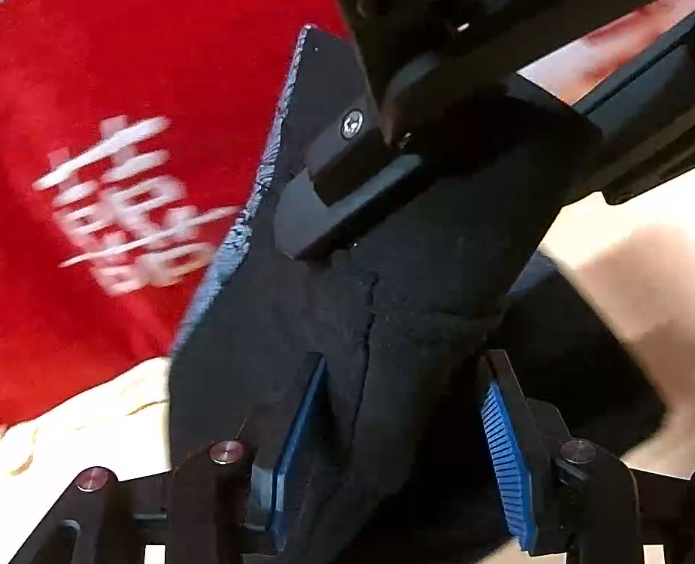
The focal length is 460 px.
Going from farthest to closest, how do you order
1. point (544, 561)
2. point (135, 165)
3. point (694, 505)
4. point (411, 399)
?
point (135, 165) > point (544, 561) > point (411, 399) > point (694, 505)

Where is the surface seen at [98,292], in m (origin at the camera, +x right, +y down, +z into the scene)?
(-0.243, 0.015, 0.406)

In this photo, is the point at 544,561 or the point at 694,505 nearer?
the point at 694,505

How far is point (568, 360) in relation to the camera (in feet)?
0.816

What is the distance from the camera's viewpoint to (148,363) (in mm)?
440

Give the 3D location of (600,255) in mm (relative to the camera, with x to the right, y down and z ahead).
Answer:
(178, -16, 294)

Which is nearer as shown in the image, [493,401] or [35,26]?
[493,401]

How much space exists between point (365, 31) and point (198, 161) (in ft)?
1.012

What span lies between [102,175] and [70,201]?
4.5 cm

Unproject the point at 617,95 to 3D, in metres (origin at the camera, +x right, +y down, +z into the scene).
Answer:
(0.073, -0.050, 0.103)

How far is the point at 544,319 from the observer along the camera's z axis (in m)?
0.267

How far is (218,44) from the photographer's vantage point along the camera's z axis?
0.287 metres

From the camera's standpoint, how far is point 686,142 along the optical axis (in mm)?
102

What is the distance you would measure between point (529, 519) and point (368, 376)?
58 mm

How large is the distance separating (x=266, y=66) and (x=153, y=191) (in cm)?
13.7

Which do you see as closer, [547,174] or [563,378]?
[547,174]

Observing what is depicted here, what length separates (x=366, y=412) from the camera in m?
0.116

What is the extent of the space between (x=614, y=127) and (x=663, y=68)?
0.074 ft

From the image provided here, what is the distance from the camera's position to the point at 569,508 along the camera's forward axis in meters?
0.065

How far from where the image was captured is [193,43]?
285 millimetres

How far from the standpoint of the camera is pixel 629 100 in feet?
0.329

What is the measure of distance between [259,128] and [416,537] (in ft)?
0.962

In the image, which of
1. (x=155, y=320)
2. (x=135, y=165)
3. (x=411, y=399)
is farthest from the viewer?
(x=155, y=320)
